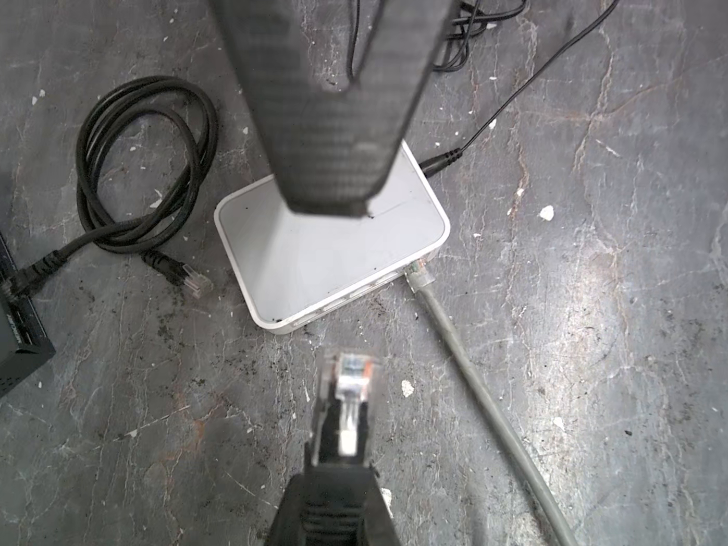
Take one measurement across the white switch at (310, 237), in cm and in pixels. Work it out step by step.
Actual size ≈ 10.4 cm
Edges: (235, 275), (427, 179)
Size in the image = √((427 − 235)² + (275 − 179)²) = 215 px
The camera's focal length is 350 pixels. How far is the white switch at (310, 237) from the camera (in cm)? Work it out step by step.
Distance from the camera = focal length × actual size / size in the image = 350 × 10.4 / 215 = 16.9 cm
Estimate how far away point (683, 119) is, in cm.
18.1
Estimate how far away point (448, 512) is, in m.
0.17
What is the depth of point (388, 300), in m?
0.19
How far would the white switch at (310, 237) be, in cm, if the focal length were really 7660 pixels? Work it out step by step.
Distance from the camera = focal length × actual size / size in the image = 7660 × 10.4 / 215 = 370.5 cm
